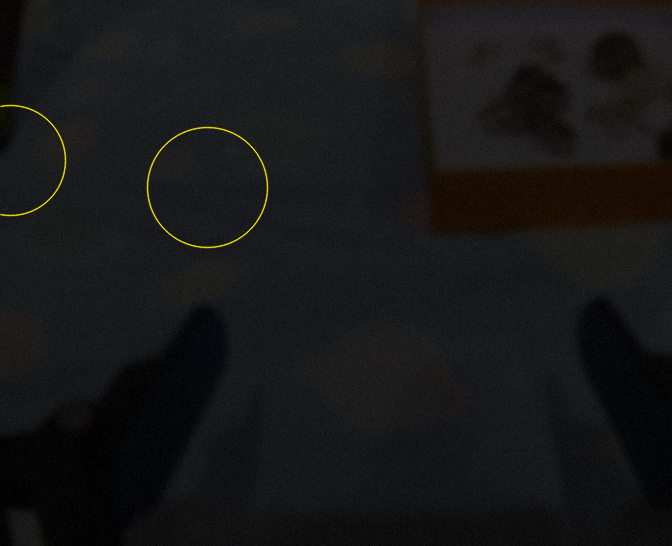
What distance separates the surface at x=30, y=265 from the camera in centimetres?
Estimated at 21.3 cm.
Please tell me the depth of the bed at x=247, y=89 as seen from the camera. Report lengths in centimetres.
About 28.6 cm from the camera.
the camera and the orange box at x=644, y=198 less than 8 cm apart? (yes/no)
No
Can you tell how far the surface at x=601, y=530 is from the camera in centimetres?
It's roughly 11.8 cm from the lens.
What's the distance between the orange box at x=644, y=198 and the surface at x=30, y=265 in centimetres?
26.4 cm
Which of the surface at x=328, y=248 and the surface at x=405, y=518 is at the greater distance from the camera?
The surface at x=328, y=248 sits farther back.
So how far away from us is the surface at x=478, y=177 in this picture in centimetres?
Roughly 17.3 cm.
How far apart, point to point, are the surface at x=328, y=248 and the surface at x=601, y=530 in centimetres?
Approximately 13.8 cm.
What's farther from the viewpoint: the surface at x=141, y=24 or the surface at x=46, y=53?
The more distant is the surface at x=46, y=53.
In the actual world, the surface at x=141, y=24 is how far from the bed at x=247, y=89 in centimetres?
Roughly 18.7 cm in a straight line.
